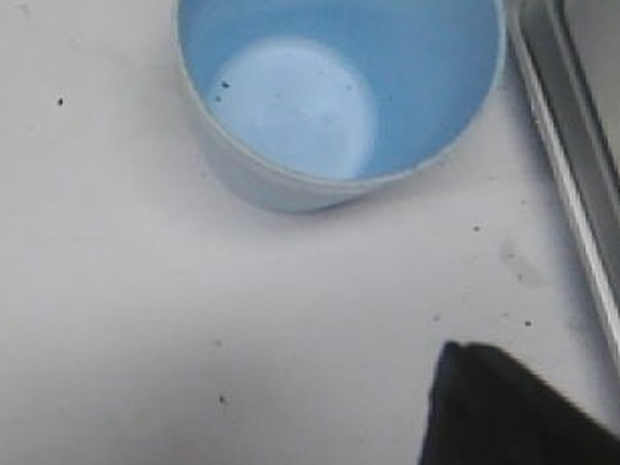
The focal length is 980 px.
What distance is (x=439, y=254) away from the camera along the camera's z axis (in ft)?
0.987

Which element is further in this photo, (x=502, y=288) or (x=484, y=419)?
(x=502, y=288)

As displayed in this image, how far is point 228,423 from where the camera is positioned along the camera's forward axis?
0.922 feet

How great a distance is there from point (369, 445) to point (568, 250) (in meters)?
0.084

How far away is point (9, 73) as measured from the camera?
290 mm

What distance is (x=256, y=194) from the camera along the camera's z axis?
276 millimetres

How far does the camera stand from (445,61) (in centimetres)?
25.6

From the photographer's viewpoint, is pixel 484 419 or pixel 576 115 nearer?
pixel 484 419

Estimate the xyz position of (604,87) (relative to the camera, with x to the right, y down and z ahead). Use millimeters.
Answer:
(79, -40, 277)

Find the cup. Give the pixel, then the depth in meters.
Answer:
(339,39), 0.298 meters

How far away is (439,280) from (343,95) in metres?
0.063

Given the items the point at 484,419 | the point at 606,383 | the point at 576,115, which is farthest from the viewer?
the point at 606,383

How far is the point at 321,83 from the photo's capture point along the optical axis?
1.004 ft

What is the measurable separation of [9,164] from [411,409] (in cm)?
13.7

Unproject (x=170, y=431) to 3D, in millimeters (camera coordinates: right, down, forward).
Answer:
(-39, 56, 278)

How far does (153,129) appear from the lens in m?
0.294

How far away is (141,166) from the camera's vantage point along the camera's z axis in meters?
0.291

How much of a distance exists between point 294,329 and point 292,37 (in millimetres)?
89
